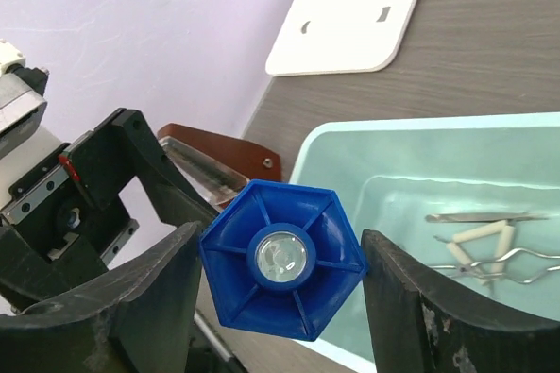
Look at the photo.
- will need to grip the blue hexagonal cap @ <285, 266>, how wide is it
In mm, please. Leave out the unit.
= 54
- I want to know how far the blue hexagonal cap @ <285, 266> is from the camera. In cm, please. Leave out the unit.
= 13.0
